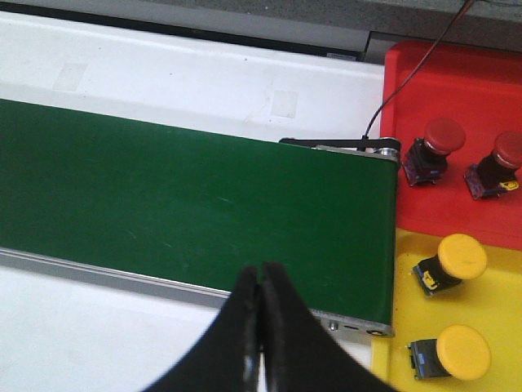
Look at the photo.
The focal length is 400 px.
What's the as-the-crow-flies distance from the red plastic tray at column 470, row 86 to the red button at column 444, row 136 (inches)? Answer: about 6.8 in
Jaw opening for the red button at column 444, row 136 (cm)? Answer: about 3.7 cm
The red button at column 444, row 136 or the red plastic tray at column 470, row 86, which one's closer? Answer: the red button
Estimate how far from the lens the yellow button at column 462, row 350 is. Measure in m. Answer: about 0.290 m
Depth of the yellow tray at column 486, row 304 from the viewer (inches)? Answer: about 15.0 in
